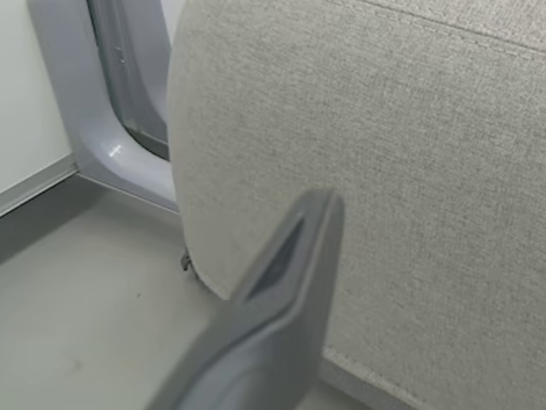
[request] Can you tell how far pixel (309, 79) is from the camera? A rough figure will do.
[reply] 32cm.
[request] What's the distance to pixel (72, 12) from the camera position? A rough figure will do.
[reply] 62cm.
[request] how far is pixel (210, 259) from pixel (103, 390) in real life
A rough figure will do.
[reply] 19cm.
[request] How much distance separates the camera from pixel (380, 23)? A rough figure will do.
[reply] 29cm.
[request] Estimate the camera's range to pixel (419, 97). A rough figure will do.
[reply] 28cm.
[request] Camera distance of pixel (103, 390)? A rough figure will do.
[reply] 57cm.
[request] How far back from the lens is pixel (210, 259)? A rough figure will do.
[reply] 45cm.
